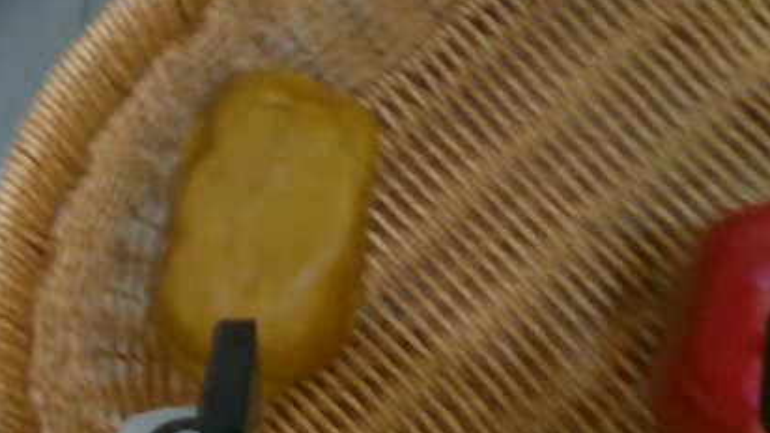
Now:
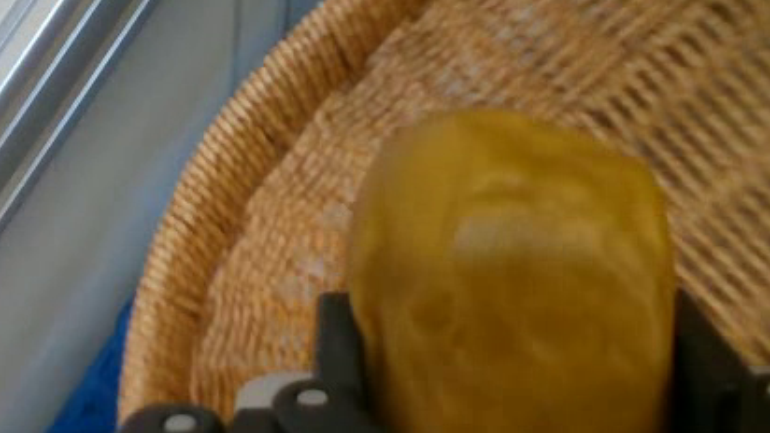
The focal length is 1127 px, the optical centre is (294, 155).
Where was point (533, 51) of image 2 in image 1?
[355, 16]
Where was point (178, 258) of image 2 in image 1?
[23, 192]
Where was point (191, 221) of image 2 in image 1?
[37, 156]
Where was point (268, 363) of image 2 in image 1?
[108, 298]
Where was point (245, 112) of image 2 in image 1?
[89, 54]
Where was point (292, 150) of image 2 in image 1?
[134, 95]
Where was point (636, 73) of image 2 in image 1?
[446, 39]
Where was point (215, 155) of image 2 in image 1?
[61, 95]
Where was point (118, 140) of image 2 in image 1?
out of view
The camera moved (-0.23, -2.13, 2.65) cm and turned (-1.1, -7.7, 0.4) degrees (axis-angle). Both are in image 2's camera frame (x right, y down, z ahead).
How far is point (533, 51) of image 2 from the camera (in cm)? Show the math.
Same point in image 1: (355, 16)
Lens distortion: small
Without the rotation = (355, 16) rotated by (1.1, 7.7, -0.4) degrees = (508, -10)
Shift in y = -10 - 51 = -61 px
Pixels from centre = -10 - 155 = -165 px
Depth = (focal length × move down - pixels from centre × move ahead) / shift = (1127 × (-2.13) - (-165) × 2.65) / (-61) = (-2400.51 - (-437.25)) / (-61) = -1963.26 / (-61) = 32.2 cm
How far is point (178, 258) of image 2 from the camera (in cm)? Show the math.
Same point in image 1: (23, 192)
Lens distortion: small
Without the rotation = (23, 192) rotated by (1.1, 7.7, -0.4) degrees = (179, 171)
Shift in y = 171 - 258 = -87 px
Pixels from centre = 171 - 155 = 16 px
Depth = (focal length × move down - pixels from centre × move ahead) / shift = (1127 × (-2.13) - 16 × 2.65) / (-87) = (-2400.51 - 42.4) / (-87) = -2442.91 / (-87) = 28.1 cm
